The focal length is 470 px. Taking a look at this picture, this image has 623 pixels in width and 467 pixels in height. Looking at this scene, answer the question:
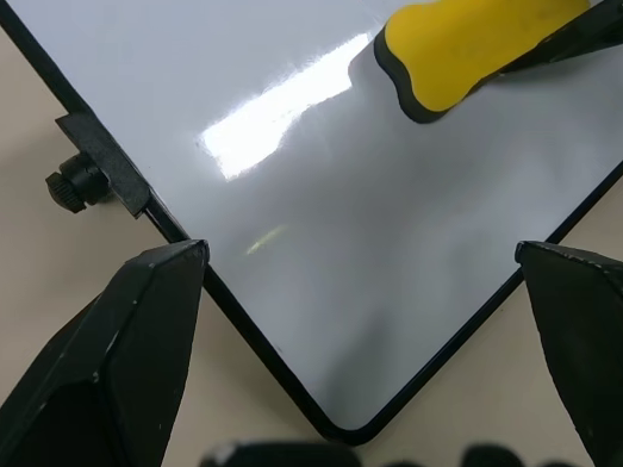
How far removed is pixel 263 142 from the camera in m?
0.140

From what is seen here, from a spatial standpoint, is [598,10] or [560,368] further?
[598,10]

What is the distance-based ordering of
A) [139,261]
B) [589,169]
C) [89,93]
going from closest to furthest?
[139,261] < [89,93] < [589,169]

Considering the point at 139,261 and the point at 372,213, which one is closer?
the point at 139,261

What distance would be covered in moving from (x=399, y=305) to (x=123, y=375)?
0.097 meters

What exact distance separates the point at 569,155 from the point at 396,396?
113 mm

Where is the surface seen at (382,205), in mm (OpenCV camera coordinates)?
(23, -9, 149)

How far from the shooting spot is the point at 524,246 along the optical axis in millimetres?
103

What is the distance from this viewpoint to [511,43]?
15.8cm

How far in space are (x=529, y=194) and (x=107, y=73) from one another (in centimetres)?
14.4

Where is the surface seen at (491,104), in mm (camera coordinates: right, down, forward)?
(66, -47, 167)

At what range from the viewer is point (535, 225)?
0.546 ft

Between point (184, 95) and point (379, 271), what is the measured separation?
0.078 metres

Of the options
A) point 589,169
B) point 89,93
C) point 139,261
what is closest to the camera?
point 139,261

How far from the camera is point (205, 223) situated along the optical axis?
0.428ft

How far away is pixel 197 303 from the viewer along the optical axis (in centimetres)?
10.0

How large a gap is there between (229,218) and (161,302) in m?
0.058

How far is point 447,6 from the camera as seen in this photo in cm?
15.2

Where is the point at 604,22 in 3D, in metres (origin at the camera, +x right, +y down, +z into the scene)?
(0.098, -0.071, 0.150)

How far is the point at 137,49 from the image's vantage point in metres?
0.131

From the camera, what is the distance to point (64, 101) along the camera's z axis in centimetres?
12.4

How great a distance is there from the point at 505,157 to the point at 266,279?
0.098 meters

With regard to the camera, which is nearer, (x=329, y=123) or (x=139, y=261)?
(x=139, y=261)
